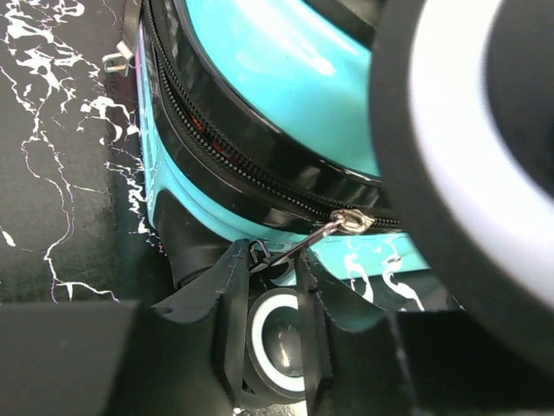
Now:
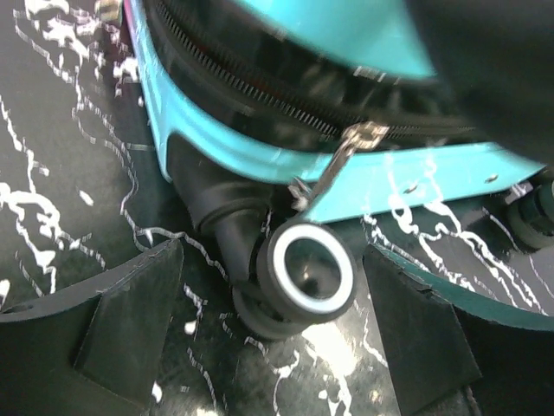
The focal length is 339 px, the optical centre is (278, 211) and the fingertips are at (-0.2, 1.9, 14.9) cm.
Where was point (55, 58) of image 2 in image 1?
[22, 88]
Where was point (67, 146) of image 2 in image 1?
[5, 179]
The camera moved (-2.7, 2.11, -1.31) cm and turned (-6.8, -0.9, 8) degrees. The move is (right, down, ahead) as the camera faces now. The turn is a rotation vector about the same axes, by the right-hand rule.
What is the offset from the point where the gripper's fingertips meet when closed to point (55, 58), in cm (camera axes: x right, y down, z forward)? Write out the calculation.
Match in image 1: (22, 88)
Lens distortion: small
With the camera's turn undone = (22, 88) rotated by (6.8, 0.9, -8) degrees = (1, 81)
Shift in x = 1 - 55 = -54 px
Pixels from centre = 1 - 278 = -277 px
Depth = (focal length * move right - pixels from centre * move ahead) / shift = (339 * (-2.7) - (-277) * (-1.31)) / (-54) = (-915.3 - 362.87) / (-54) = -1278.17 / (-54) = 23.7 cm
Right of the camera ~ -15.8 cm
Down from the camera ~ -10.8 cm
Offset = (right, down, depth) - fingertips = (-15.8, -10.8, 23.7) - (-0.2, 1.9, 14.9) = (-15.6, -12.7, 8.8) cm
Between the fingers? no
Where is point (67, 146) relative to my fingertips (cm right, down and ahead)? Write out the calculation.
Match in image 1: (5, 179)
Lens distortion: small
With the camera's turn undone = (5, 179) rotated by (6.8, 0.9, -8) degrees = (6, 177)
Shift in x = 6 - 67 = -61 px
Pixels from centre = 6 - 278 = -272 px
Depth = (focal length * move right - pixels from centre * move ahead) / shift = (339 * (-2.7) - (-272) * (-1.31)) / (-61) = (-915.3 - 356.32) / (-61) = -1271.62 / (-61) = 20.8 cm
Right of the camera ~ -13.1 cm
Down from the camera ~ -4.0 cm
Offset = (right, down, depth) - fingertips = (-13.1, -4.0, 20.8) - (-0.2, 1.9, 14.9) = (-12.9, -5.9, 5.9) cm
Between the fingers? no
